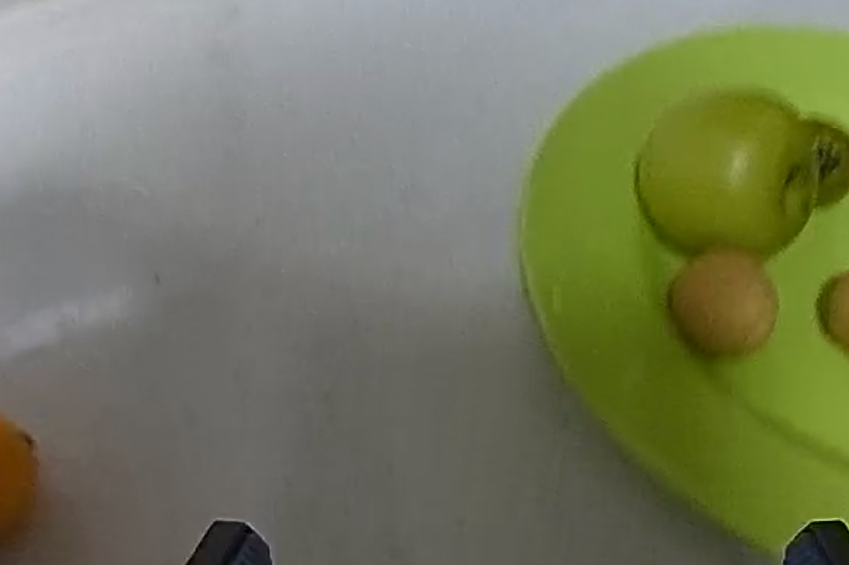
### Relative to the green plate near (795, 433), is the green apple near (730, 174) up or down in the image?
up

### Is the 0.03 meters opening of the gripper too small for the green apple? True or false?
true

